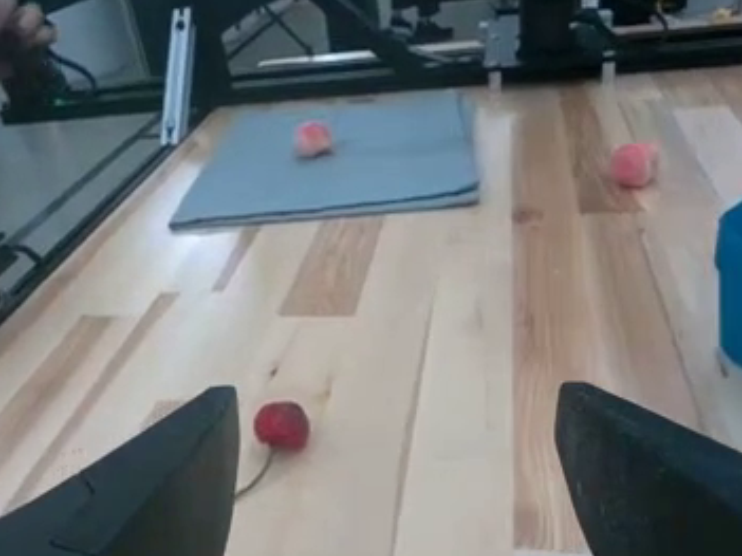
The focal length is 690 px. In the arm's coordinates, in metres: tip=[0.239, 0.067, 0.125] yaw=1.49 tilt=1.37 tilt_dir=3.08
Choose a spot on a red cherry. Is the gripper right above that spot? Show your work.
Red cherry: pixel (282, 421)
Going straight down, the gripper lands: below the picture
Gap right in the picture ≈ -0.046 m
Gap up in the picture ≈ 0.140 m
Picture right, in the arm's axes = (cos(yaw), sin(yaw)) = (cos(1.49), sin(1.49)) = (0.081, 0.997)
Picture up, in the arm's axes = (-sin(yaw), cos(yaw)) = (-0.997, 0.081)
Move = gap right × picture right + gap up × picture up = -0.046 × (0.081, 0.997) + 0.140 × (-0.997, 0.081) = (-0.143, -0.035) m
New position = tip + move = (0.239, 0.067) + (-0.143, -0.035) = (0.096, 0.032) m
Distance to move = √((-0.143)² + (-0.035)²) = 0.147 m
Lined up (within 0.02 m)? 0.147 ≥ 0.02, so no
